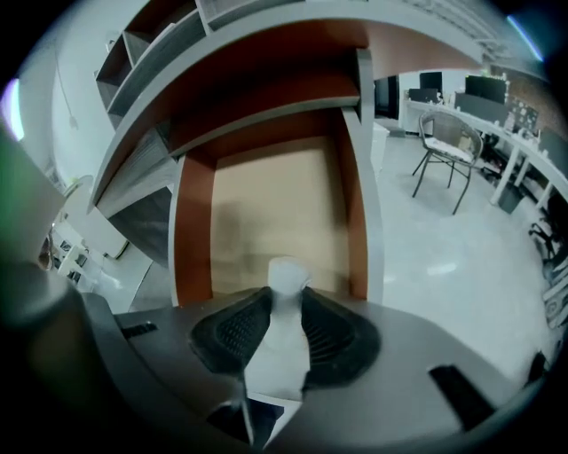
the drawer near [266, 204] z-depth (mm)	149
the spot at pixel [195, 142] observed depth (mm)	111
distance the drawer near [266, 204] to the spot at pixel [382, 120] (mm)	3401
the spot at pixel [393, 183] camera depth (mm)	872
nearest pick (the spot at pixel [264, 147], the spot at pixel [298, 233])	spot at pixel [298, 233]
